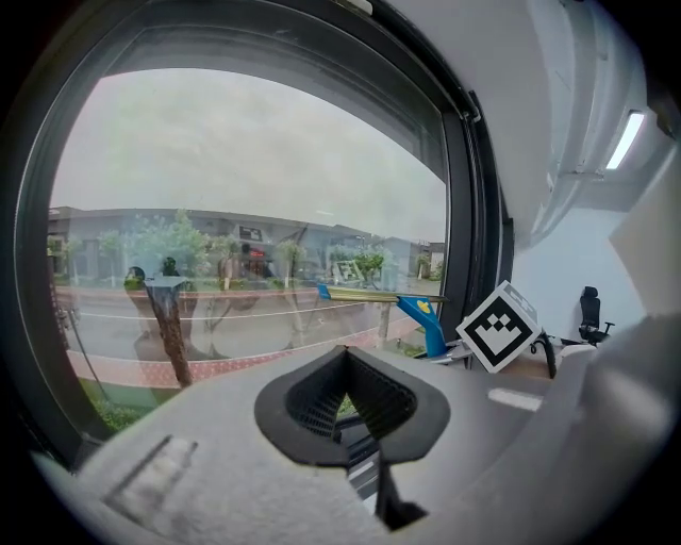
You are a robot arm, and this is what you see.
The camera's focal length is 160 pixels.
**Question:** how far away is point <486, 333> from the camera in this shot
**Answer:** 12.1 cm

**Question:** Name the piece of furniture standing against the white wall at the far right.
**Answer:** It is a black office chair.

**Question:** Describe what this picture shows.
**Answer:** A fisheye view from a gripper with black jaws shows a large window overlooking a street, with a blue-handled tool near the glass and a white room to the right.

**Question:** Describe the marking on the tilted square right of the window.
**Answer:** Black-and-white fiducial marker pattern

